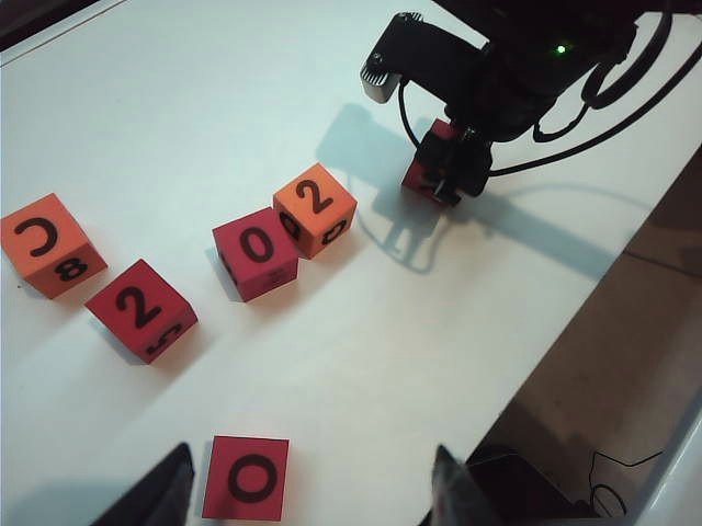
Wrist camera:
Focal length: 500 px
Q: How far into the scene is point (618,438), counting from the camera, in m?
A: approximately 1.241 m
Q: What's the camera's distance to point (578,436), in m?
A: approximately 1.227 m
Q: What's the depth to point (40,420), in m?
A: approximately 0.367 m
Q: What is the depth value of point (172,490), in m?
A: approximately 0.085 m
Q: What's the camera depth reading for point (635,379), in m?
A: approximately 1.307 m
